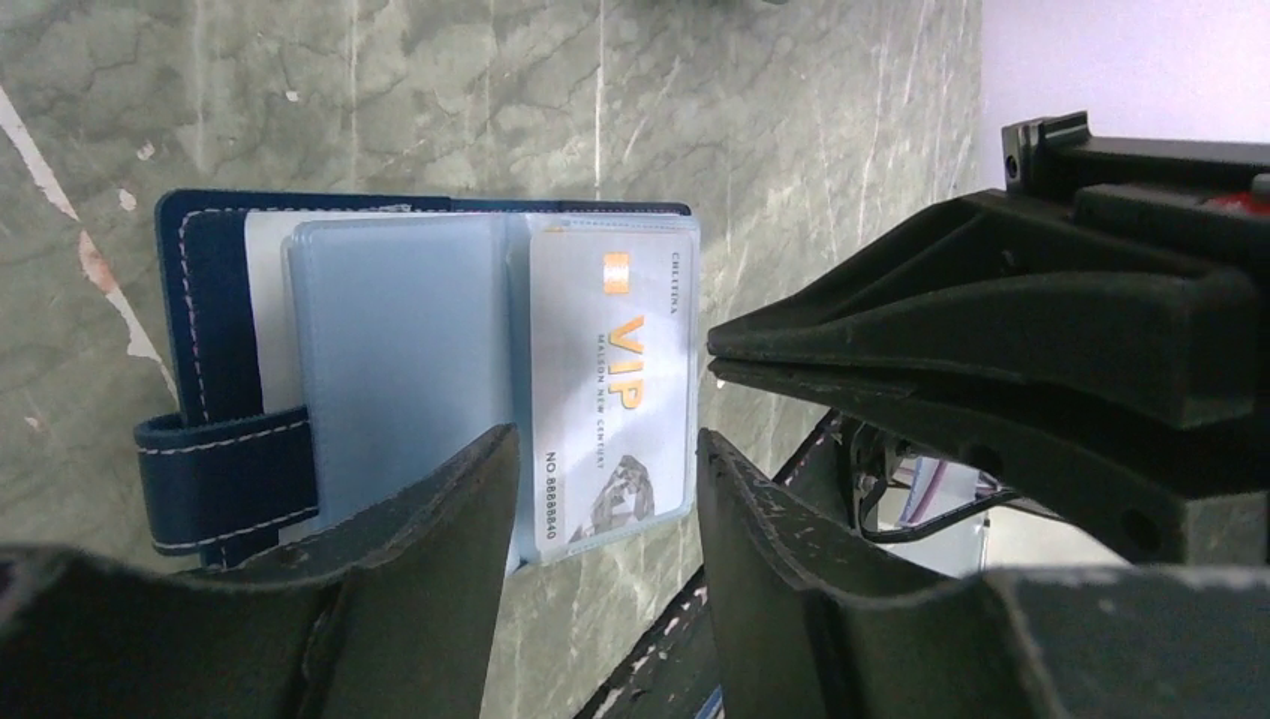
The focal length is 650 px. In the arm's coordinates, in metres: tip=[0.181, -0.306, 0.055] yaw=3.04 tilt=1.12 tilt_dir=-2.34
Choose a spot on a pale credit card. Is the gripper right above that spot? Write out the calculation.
Pale credit card: pixel (610, 276)
Going straight down, the gripper lands at: (539, 426)
Gap right in the picture ≈ 0.021 m
Gap up in the picture ≈ 0.038 m
Picture right, in the arm's axes = (cos(yaw), sin(yaw)) = (cos(3.04), sin(3.04)) = (-0.995, 0.101)
Picture up, in the arm's axes = (-sin(yaw), cos(yaw)) = (-0.101, -0.995)
Move = gap right × picture right + gap up × picture up = 0.021 × (-0.995, 0.101) + 0.038 × (-0.101, -0.995) = (-0.025, -0.036) m
Goal = tip + move = (0.181, -0.306) + (-0.025, -0.036) = (0.156, -0.342) m
Distance to move = √((-0.025)² + (-0.036)²) = 0.044 m
Lined up (within 0.02 m)? 0.044 ≥ 0.02, so no
